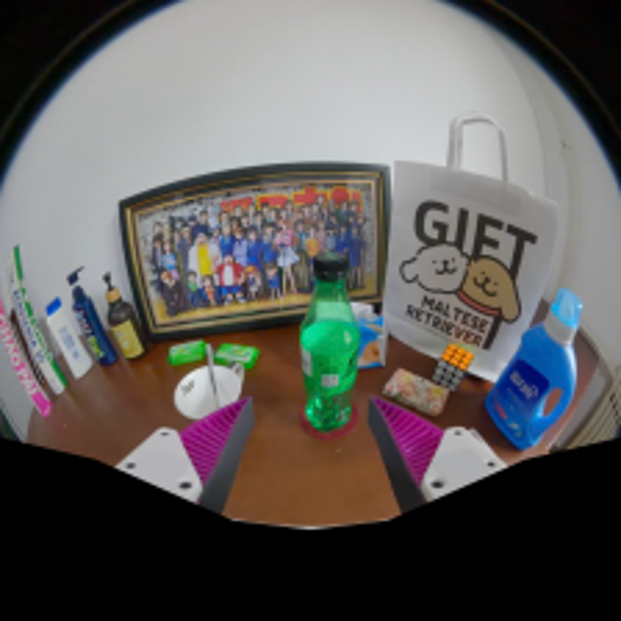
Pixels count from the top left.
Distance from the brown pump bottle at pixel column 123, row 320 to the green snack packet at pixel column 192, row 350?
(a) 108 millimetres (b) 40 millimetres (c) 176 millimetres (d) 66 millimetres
(c)
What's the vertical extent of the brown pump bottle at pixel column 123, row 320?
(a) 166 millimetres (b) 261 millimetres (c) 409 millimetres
(a)
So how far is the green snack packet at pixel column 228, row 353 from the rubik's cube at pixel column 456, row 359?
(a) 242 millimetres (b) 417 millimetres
(b)
